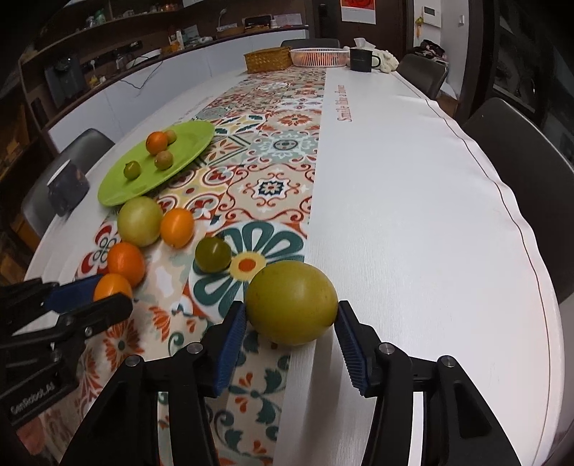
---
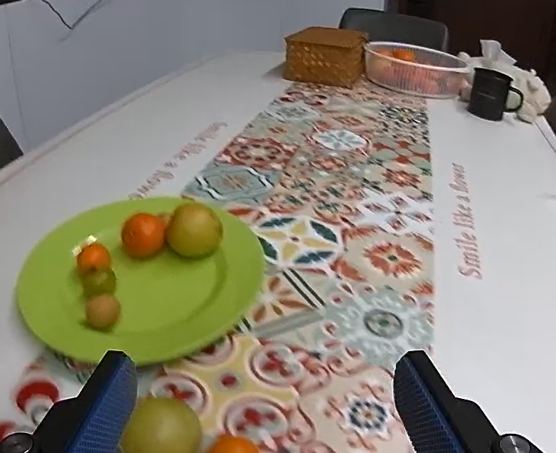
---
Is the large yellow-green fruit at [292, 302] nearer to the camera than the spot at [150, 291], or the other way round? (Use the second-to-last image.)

the large yellow-green fruit at [292, 302]

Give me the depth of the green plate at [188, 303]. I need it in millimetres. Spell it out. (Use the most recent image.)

three hundred forty-six millimetres

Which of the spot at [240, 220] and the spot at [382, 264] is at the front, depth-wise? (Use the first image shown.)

the spot at [382, 264]

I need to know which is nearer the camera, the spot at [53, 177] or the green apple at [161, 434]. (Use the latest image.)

the green apple at [161, 434]

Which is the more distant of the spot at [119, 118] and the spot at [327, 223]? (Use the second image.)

the spot at [119, 118]

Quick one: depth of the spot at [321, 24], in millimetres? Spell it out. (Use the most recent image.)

one thousand eight hundred thirty-three millimetres

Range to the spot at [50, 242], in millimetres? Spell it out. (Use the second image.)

three hundred seventy-nine millimetres

